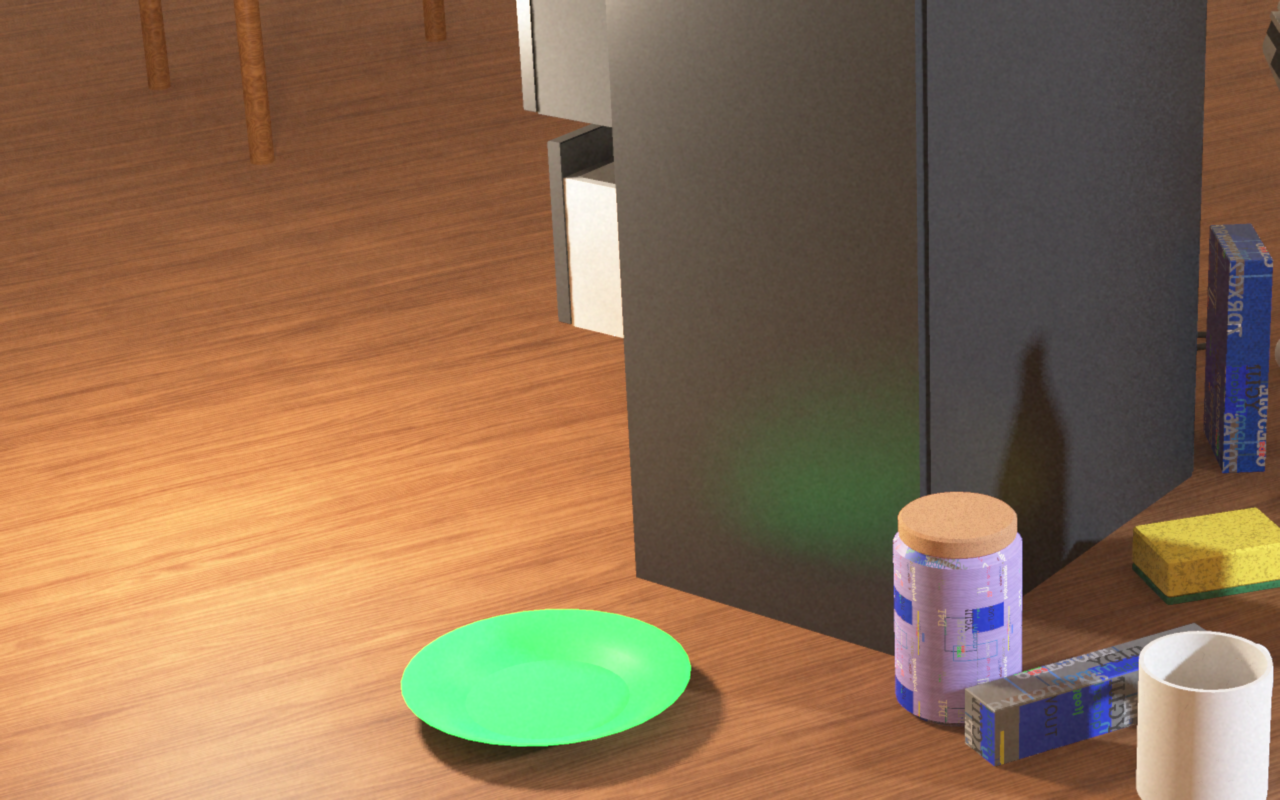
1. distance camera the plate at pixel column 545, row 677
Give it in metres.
2.01
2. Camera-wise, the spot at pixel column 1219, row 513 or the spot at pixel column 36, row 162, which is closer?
spot at pixel column 1219, row 513
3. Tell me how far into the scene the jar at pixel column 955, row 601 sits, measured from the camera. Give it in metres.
1.88
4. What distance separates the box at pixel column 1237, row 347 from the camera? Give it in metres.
2.25
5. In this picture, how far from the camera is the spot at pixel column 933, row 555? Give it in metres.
1.88
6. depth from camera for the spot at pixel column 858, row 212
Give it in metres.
1.92
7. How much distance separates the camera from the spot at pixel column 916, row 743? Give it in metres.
1.91
